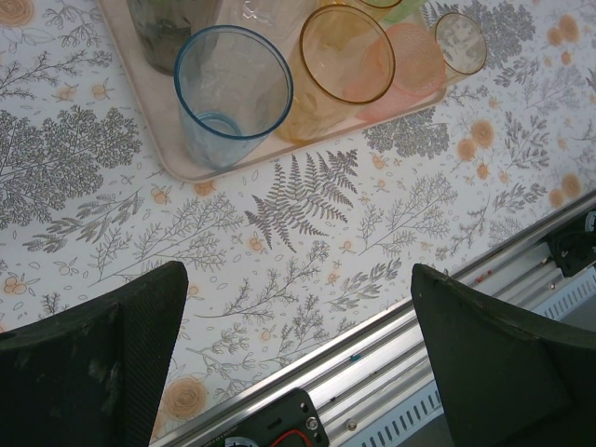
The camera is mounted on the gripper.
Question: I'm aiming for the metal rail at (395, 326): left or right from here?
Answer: right

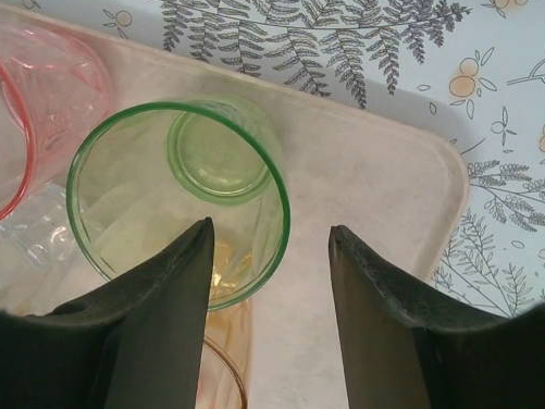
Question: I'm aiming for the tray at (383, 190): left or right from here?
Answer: right

